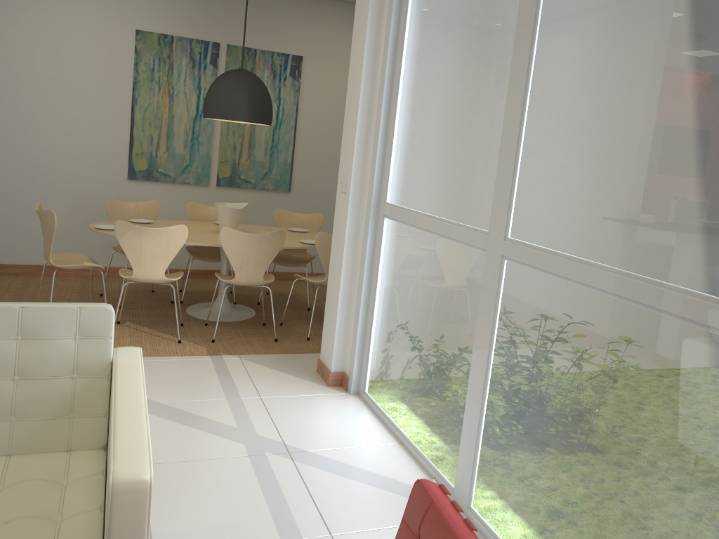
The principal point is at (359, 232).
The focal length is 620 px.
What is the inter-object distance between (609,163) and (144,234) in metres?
3.38

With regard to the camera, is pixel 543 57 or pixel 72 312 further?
pixel 543 57

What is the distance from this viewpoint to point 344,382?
4.12 meters

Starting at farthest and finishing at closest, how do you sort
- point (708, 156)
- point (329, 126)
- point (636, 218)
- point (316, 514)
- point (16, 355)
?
point (329, 126) > point (316, 514) > point (16, 355) > point (636, 218) > point (708, 156)

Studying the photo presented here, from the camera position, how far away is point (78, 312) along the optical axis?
2.19 metres

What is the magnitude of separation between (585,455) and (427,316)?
4.04ft

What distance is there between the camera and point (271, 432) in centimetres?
339

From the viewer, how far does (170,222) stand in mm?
5782

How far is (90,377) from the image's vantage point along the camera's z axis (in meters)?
2.18

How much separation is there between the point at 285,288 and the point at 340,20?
305cm

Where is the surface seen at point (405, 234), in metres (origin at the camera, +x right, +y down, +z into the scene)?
(0.26, 0.01, 3.55)

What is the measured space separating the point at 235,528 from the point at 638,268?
185 cm

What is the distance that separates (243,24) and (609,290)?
5519 millimetres

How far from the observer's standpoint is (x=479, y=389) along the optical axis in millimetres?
2743

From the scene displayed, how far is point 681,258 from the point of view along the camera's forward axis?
1.81m

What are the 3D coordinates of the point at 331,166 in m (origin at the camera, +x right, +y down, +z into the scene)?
(-0.33, -0.76, 7.18)

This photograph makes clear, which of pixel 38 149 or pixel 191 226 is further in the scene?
pixel 38 149

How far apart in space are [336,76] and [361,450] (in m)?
4.75

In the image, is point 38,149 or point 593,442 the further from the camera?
point 38,149

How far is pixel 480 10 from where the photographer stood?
9.56ft

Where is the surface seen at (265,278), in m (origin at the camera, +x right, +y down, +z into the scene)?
(-0.77, 0.38, 5.09)

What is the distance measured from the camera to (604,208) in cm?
211

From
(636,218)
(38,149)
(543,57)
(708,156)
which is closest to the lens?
(708,156)
